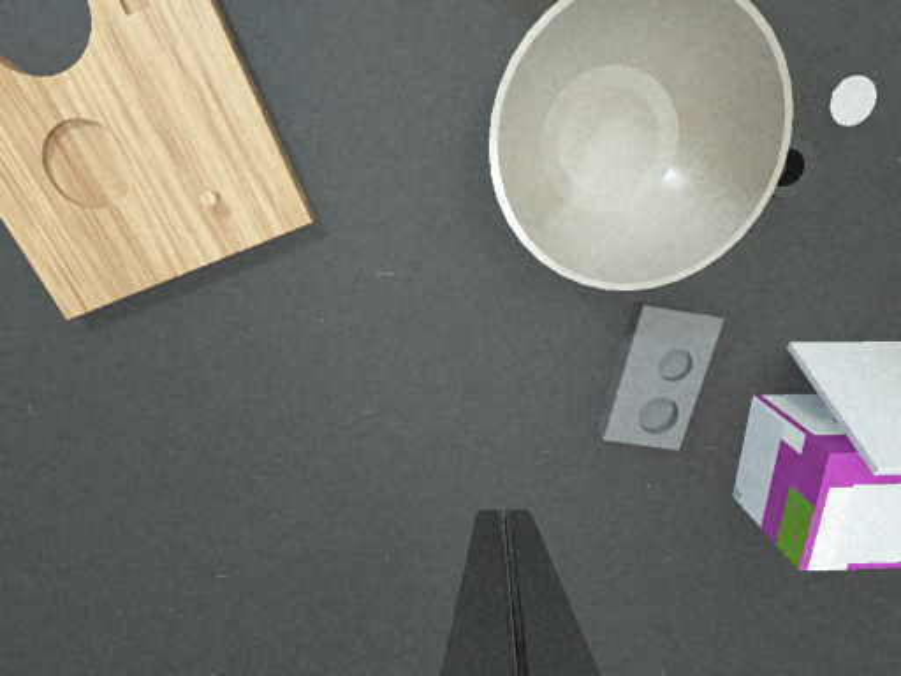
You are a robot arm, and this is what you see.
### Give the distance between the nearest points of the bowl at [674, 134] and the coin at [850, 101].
5.6 cm

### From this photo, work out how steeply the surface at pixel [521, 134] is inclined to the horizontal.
49 deg

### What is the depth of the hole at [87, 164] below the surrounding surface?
0.4 cm

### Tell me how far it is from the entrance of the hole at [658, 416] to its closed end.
0.7 cm

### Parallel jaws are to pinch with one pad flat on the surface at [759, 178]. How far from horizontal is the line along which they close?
16 deg

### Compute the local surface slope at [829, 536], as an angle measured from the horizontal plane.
0 deg

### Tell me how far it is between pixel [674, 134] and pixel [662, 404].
13.7 cm

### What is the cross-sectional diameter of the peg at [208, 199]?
0.6 cm

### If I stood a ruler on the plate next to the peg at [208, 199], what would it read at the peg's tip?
0.7 cm

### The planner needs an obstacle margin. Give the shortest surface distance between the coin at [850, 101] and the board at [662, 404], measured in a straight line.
10.2 cm

